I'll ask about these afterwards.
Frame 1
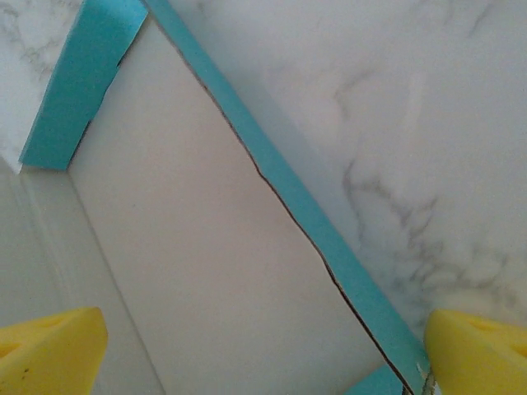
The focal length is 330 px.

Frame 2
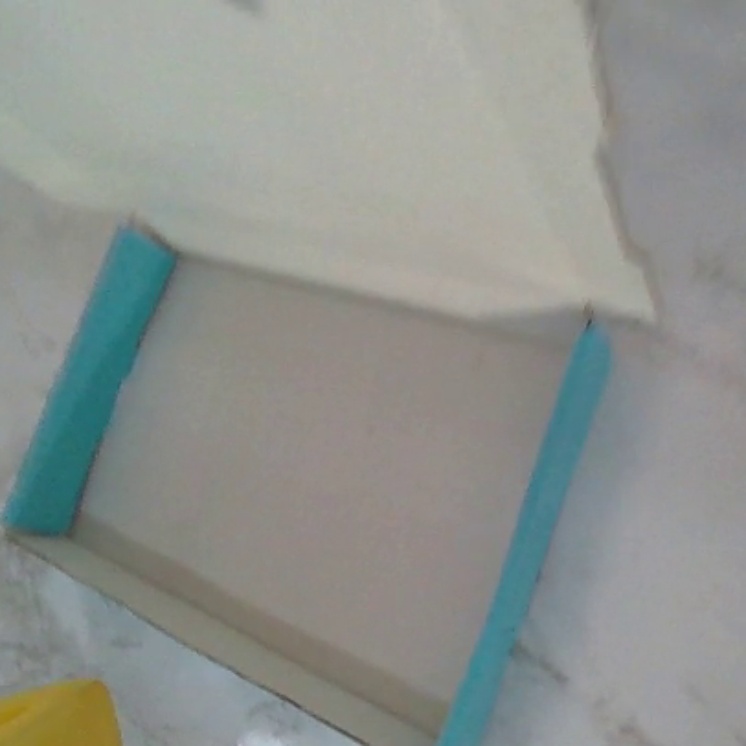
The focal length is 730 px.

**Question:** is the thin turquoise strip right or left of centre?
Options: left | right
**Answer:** right

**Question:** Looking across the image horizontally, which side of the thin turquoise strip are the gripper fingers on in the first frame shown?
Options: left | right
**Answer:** right

